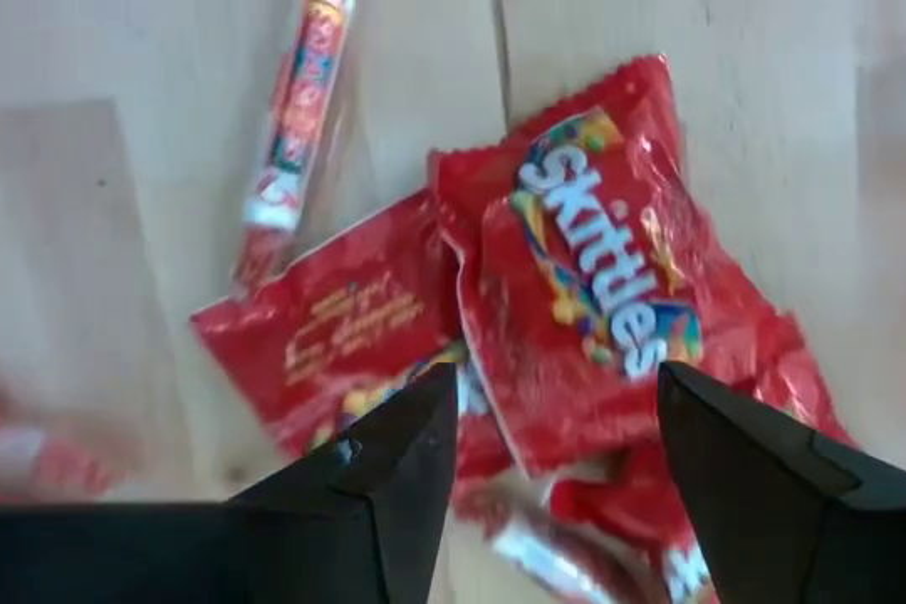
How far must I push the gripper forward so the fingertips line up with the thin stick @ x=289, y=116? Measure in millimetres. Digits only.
32

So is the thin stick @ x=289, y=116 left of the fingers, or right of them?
left

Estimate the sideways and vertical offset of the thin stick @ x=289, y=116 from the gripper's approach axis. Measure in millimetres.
62 left, 51 up

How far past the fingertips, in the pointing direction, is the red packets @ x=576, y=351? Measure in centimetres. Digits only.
1.5

